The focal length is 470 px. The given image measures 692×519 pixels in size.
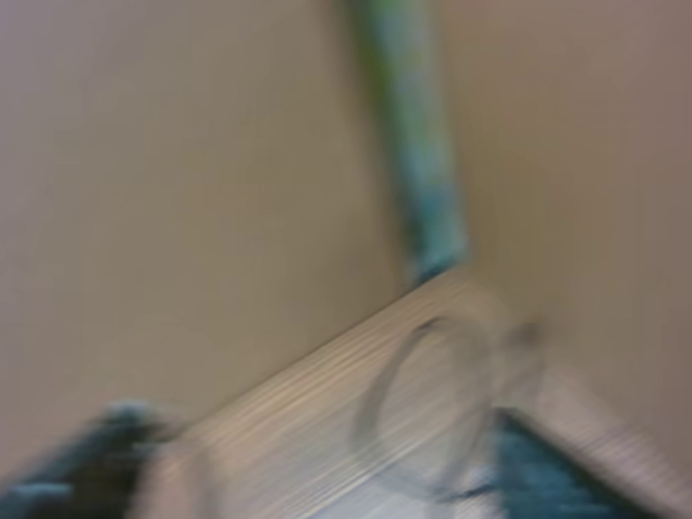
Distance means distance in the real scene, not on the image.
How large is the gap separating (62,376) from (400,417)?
1.150 feet

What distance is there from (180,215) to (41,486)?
37.4 centimetres

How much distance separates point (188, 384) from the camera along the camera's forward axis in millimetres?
536

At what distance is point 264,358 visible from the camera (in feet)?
1.876

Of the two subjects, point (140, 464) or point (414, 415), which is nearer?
point (140, 464)

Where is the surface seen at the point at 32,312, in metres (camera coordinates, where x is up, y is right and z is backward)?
(-0.046, -0.276, -0.397)

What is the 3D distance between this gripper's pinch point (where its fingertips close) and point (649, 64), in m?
0.231

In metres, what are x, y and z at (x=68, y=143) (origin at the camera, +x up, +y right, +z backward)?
(0.086, -0.206, -0.335)

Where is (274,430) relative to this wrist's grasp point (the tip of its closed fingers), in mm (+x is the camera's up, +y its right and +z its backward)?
(-166, -80, -449)

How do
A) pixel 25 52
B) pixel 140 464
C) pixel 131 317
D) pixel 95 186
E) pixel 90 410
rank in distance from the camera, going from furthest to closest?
pixel 90 410 → pixel 131 317 → pixel 95 186 → pixel 25 52 → pixel 140 464

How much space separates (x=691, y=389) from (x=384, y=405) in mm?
291

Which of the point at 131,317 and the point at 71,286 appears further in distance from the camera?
the point at 131,317

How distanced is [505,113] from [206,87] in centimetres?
22.6

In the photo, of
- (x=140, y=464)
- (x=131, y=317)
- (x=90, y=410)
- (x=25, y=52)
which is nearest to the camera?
(x=140, y=464)

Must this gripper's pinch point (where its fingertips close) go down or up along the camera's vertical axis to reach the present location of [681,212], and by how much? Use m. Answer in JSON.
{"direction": "up", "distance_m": 0.059}

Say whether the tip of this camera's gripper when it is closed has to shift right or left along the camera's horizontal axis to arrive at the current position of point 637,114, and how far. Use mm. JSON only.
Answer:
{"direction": "right", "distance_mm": 153}

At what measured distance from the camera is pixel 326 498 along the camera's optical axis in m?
0.479

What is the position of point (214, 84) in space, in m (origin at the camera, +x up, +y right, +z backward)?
(0.138, -0.104, -0.361)

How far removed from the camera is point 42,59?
11.75 inches

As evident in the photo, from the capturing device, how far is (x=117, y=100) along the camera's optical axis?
0.334 m

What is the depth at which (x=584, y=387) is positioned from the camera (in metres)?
0.456

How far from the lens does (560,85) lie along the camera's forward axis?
0.912 ft

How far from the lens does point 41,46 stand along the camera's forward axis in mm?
294

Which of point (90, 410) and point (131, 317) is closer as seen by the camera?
point (131, 317)

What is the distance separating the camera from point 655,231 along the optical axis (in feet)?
0.902

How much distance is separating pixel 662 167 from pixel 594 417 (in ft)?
0.987

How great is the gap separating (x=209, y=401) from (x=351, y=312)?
0.207 m
